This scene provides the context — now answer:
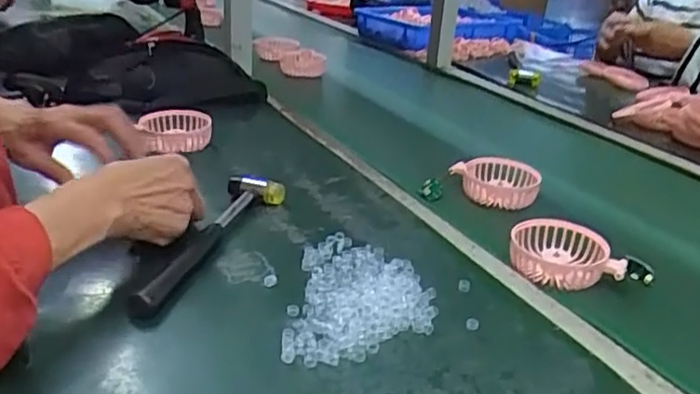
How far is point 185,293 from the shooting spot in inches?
21.55

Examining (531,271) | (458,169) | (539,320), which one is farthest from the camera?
(458,169)

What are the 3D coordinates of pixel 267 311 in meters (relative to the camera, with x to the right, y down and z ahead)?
(-0.068, 0.095, 0.533)

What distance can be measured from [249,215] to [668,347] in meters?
0.418

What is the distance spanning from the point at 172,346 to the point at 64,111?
29.7cm

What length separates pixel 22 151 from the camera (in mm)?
657

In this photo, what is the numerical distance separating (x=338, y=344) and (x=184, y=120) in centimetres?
52.0

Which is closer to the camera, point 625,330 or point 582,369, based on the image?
point 582,369

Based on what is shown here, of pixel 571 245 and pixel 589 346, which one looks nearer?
pixel 589 346

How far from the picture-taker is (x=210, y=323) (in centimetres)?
51.7

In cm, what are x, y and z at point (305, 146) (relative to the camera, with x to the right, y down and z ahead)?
(-6.1, -7.0, 89.1)

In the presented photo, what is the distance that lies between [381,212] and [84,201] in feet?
1.025

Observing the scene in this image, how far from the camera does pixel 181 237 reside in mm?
591

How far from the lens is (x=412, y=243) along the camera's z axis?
0.637 metres

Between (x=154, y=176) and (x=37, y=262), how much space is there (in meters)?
0.136

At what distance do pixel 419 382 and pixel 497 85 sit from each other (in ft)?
3.327

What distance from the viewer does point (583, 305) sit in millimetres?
582

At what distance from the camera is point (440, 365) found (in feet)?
1.559

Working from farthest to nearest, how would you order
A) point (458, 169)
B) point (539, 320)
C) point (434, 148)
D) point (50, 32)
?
1. point (434, 148)
2. point (50, 32)
3. point (458, 169)
4. point (539, 320)

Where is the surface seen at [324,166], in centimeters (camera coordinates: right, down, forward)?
(-3.3, -3.9, 82.4)

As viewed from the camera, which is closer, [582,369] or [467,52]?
[582,369]

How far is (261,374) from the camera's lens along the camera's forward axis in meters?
0.460

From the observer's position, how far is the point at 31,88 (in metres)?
1.067
